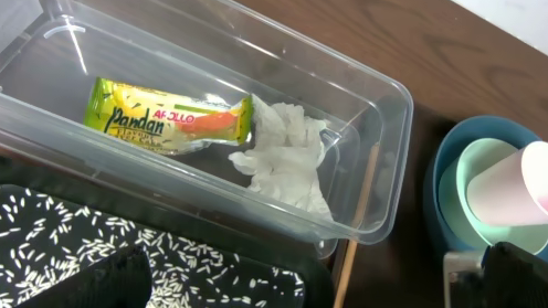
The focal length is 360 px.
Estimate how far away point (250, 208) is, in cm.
25.7
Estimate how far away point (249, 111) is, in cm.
31.8
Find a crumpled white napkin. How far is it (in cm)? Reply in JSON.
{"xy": [284, 158], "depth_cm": 29.4}
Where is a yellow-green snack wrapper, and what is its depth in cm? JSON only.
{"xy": [169, 118], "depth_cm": 30.5}
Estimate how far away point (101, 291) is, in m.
0.075
